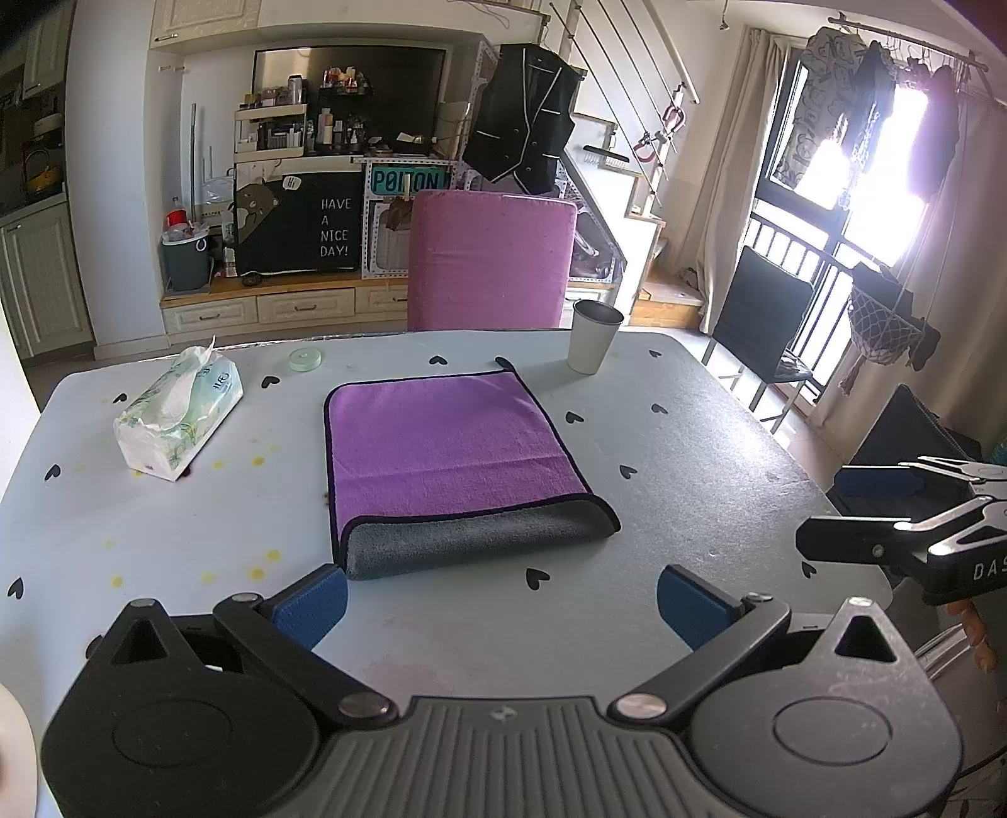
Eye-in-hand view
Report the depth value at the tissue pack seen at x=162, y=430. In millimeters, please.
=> 416 mm
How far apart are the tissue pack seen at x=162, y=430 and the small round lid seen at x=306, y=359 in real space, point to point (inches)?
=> 11.0 in
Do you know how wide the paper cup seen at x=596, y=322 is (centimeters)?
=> 6.6 cm
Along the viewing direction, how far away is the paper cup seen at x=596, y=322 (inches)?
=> 26.9 in
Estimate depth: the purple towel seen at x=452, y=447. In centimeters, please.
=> 57.0 cm
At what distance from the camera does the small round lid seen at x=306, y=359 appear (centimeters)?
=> 65.9 cm
